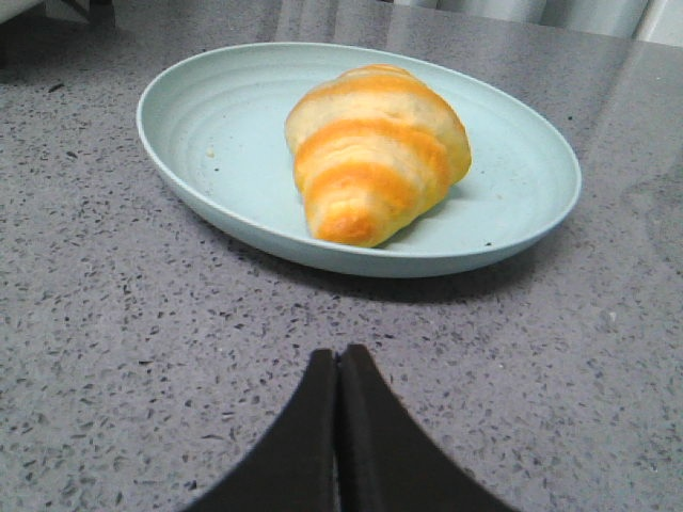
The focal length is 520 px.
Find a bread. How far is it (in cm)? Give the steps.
Position in the image: (372, 149)
Opposite edges: (298, 190), (455, 111)
Size in the image = sqrt((455 - 298)**2 + (190 - 111)**2) = 176 px
Real size ~ 7.7 cm
Depth = focal length * real size / size in the image = 520 * 7.7 / 176 = 22.8 cm
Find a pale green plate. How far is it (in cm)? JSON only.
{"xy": [212, 128], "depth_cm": 26.6}
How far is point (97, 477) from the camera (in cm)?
13.1
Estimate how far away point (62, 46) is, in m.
0.336
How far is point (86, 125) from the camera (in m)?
0.264
